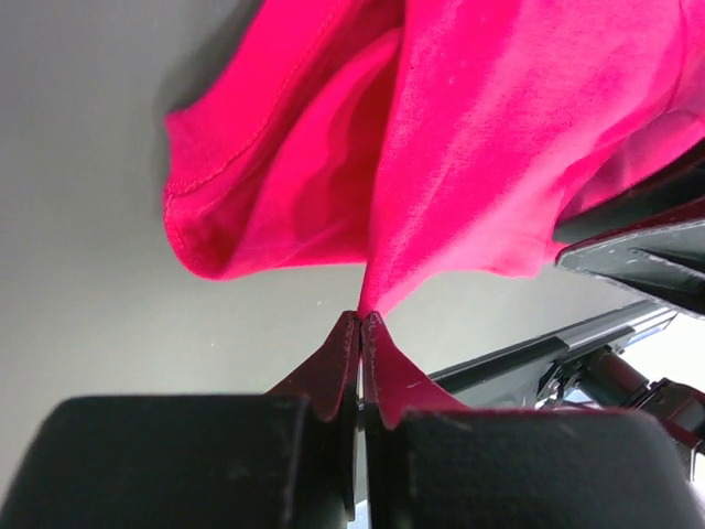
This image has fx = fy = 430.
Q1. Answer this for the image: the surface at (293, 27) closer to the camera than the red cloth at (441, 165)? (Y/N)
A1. Y

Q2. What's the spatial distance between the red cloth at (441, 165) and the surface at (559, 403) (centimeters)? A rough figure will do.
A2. approx 50 centimeters

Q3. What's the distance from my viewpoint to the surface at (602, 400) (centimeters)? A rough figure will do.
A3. The camera is 50 centimeters from the surface at (602, 400).

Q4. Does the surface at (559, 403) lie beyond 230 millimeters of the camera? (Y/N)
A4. Y

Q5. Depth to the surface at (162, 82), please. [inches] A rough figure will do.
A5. Estimated at 4 inches.

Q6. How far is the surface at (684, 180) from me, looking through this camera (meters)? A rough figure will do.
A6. Somewhere near 0.22 meters.

